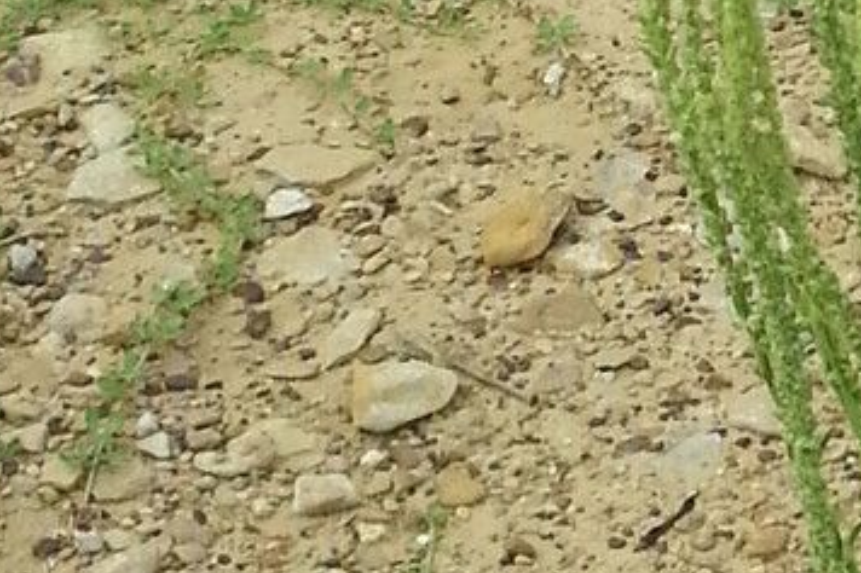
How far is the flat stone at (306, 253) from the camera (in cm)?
343.0
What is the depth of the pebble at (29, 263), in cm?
345.8
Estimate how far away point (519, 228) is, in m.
3.426
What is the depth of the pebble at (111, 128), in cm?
365.0
